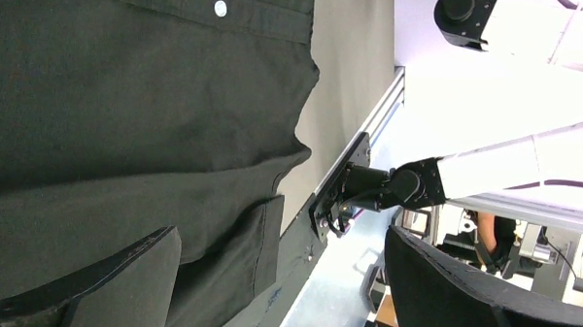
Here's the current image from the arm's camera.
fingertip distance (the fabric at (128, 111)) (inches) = 5.9
